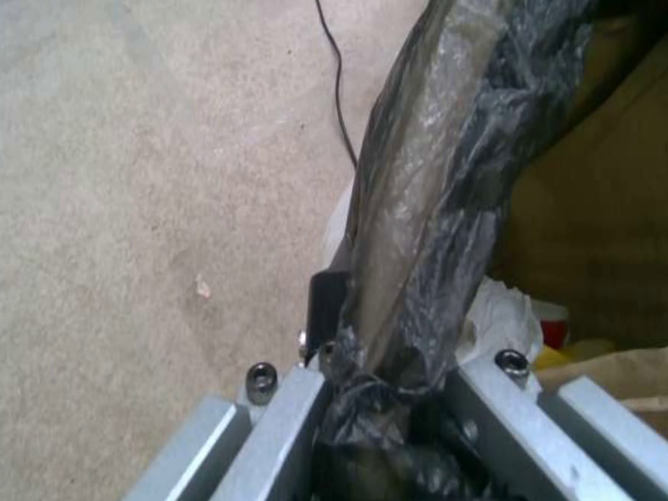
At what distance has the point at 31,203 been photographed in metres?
0.46

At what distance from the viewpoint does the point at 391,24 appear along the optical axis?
670mm

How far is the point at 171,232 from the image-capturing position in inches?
17.58

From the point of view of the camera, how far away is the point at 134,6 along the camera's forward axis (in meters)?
0.68

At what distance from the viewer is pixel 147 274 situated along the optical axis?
41.9cm

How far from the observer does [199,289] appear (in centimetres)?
41.2

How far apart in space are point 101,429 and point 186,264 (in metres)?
0.15

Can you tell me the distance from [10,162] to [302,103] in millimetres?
409

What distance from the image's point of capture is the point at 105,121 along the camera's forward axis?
20.98 inches

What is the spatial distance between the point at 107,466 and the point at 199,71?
448mm

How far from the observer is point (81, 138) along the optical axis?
51.8cm

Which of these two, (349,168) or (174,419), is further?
(349,168)

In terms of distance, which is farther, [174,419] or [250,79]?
[250,79]

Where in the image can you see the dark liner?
[420, 201]

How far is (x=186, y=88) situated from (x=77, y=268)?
262mm

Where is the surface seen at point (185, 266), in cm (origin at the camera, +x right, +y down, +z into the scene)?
(-17.2, 1.4, 42.5)

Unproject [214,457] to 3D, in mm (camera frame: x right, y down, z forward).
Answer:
(-26, 34, 79)
